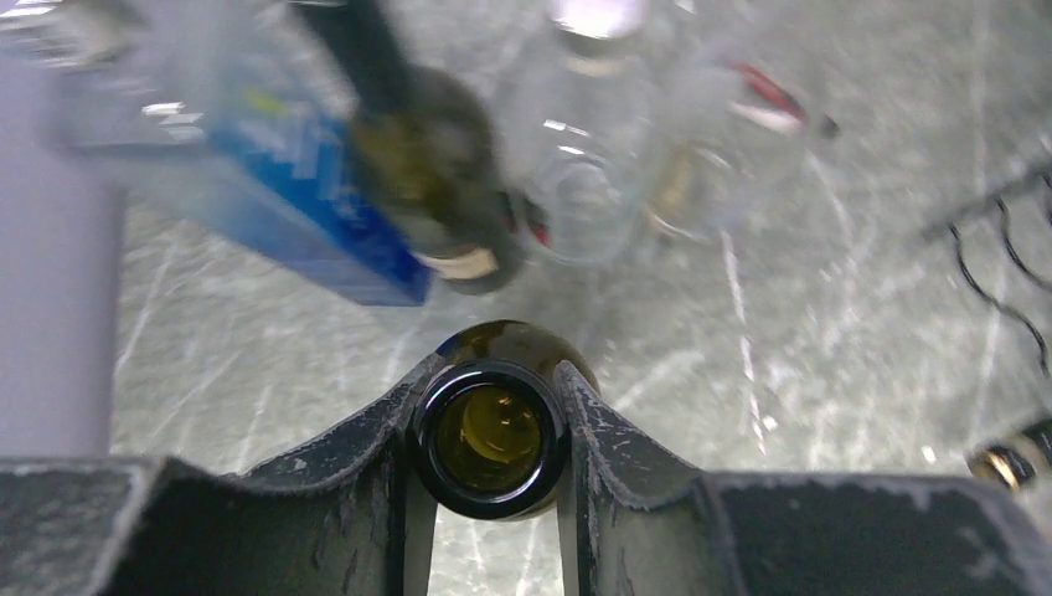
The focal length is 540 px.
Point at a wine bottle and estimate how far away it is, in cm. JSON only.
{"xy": [422, 130], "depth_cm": 22.0}
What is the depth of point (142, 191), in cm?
19.4
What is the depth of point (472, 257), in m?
0.32
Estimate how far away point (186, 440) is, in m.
0.42
